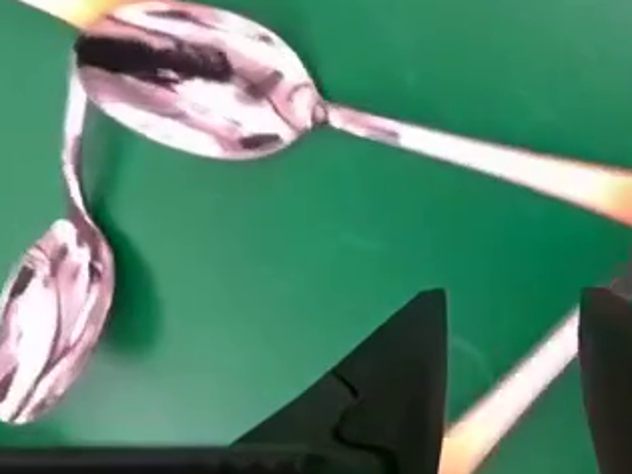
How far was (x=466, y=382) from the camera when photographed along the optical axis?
0.157 m

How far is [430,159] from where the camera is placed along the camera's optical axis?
6.09 inches

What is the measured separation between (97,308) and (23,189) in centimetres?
5.5

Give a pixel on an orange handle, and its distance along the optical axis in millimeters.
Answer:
(508, 416), 151 millimeters

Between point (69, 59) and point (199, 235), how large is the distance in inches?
2.43

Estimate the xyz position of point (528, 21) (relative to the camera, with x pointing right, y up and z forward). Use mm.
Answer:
(48, 49, 139)

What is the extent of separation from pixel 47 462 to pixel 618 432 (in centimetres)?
7.3

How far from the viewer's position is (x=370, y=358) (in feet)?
0.254

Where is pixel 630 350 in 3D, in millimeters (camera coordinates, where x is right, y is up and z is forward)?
(40, -15, 78)

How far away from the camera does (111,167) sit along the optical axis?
0.641 feet

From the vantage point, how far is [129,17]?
0.162 m

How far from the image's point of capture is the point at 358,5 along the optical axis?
0.157m

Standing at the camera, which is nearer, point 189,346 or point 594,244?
point 594,244

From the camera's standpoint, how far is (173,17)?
15.8cm

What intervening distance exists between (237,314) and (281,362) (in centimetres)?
1.8

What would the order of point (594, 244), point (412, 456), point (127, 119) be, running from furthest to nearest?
point (127, 119) > point (594, 244) > point (412, 456)

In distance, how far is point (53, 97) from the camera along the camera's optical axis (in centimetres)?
19.9

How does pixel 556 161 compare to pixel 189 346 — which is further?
pixel 189 346
